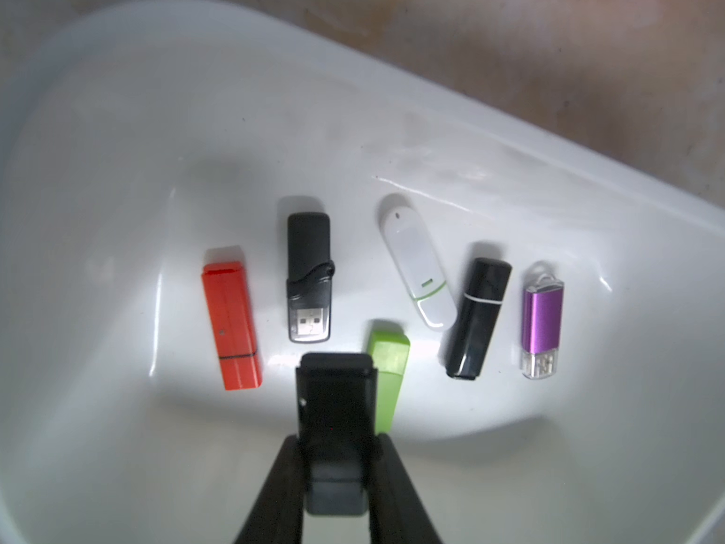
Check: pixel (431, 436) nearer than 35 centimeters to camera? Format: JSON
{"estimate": true}
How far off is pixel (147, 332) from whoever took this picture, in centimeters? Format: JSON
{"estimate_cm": 13.5}
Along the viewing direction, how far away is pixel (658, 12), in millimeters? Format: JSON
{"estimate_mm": 131}
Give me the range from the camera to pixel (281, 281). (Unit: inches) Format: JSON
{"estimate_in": 5.4}
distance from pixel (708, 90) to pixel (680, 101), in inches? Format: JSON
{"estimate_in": 0.5}
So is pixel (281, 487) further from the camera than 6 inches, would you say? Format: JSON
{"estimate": false}
